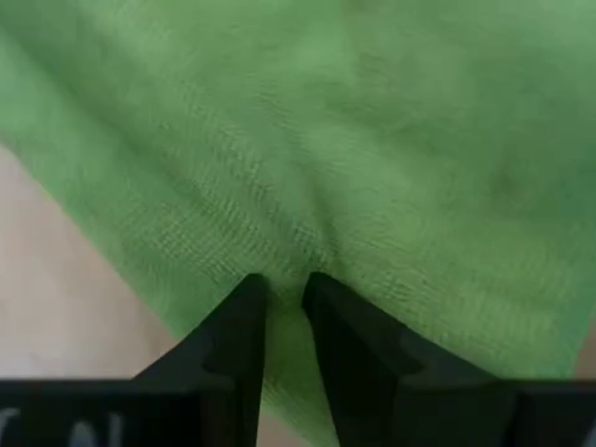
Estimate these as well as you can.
lateral/vertical alignment correction for the green towel at pixel [282, 276]
(Unit: centimeters) Use a full sentence. To face the green towel at pixel [282, 276] head-on, the hand should translate 0.5 centimeters left and 0.6 centimeters up.
